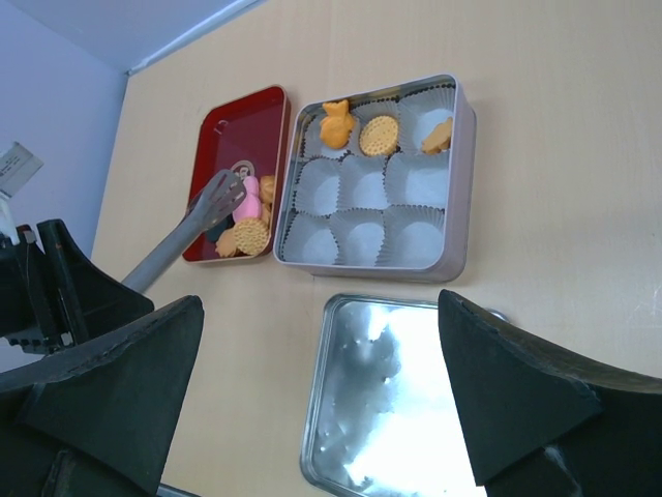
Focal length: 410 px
**Which direction, left or right, do you sweep the white fluted paper cup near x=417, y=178 to get it closer to the gripper, as the camera sees it?**
left

**Nudging the white fluted paper cup sideways with fingers on its right side in the camera's view: toward the gripper or away from the gripper?**
toward the gripper

